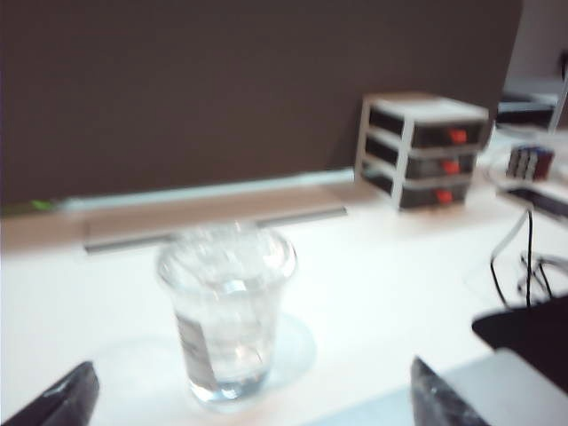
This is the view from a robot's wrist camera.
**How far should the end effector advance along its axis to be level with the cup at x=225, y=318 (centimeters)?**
12.4 cm.

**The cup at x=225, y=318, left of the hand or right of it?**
Left.

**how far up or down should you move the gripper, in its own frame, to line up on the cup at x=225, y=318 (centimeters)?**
10.0 cm down.

